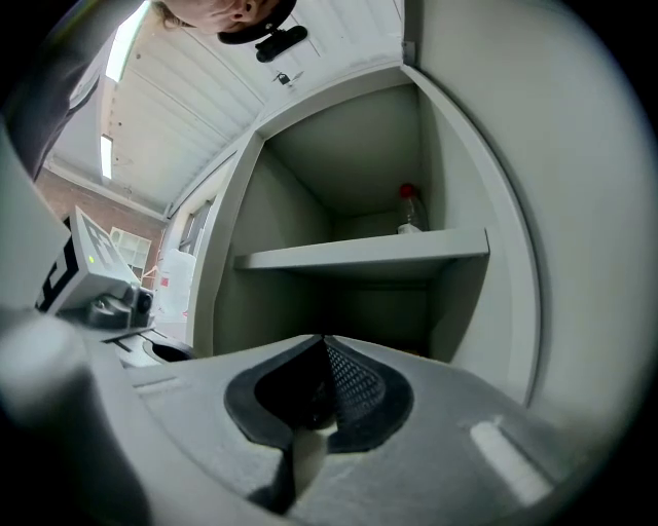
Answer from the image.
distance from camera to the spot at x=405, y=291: 39 cm
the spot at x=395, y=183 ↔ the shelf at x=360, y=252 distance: 30 cm
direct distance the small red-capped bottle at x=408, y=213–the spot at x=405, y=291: 20 cm
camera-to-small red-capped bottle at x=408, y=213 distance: 32 cm
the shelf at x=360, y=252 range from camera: 13 cm
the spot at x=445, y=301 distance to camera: 20 cm
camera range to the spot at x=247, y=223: 21 cm
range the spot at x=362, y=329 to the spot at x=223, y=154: 231 cm
